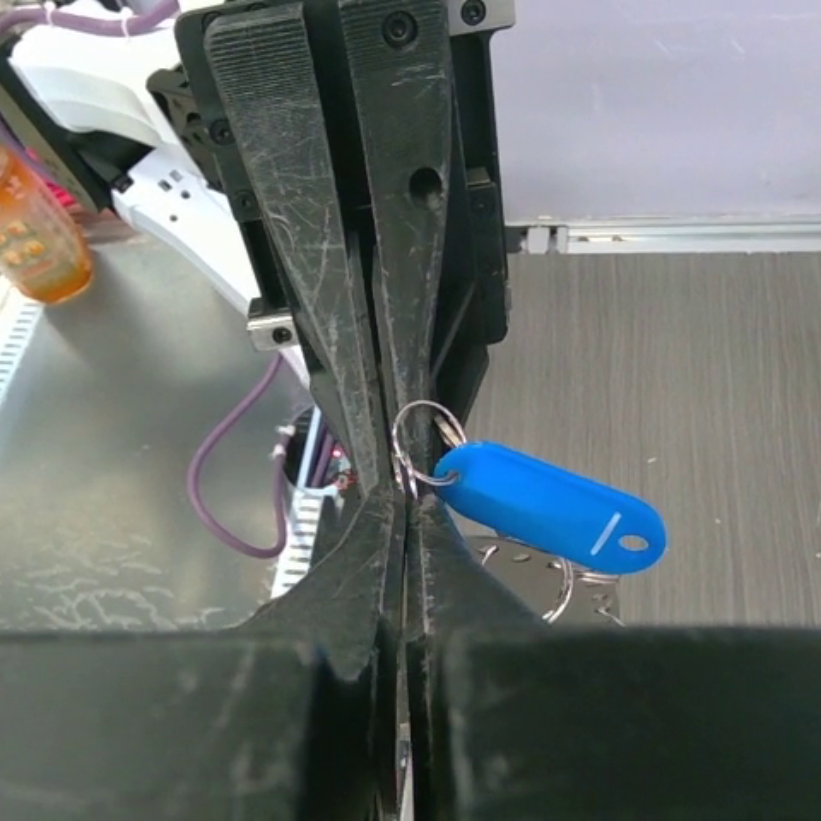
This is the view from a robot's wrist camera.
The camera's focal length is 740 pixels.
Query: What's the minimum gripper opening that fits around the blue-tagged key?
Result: 1.6 centimeters.
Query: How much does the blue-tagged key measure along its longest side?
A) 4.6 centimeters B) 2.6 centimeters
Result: A)
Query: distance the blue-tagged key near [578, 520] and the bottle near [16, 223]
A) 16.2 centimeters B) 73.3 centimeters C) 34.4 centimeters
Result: B)
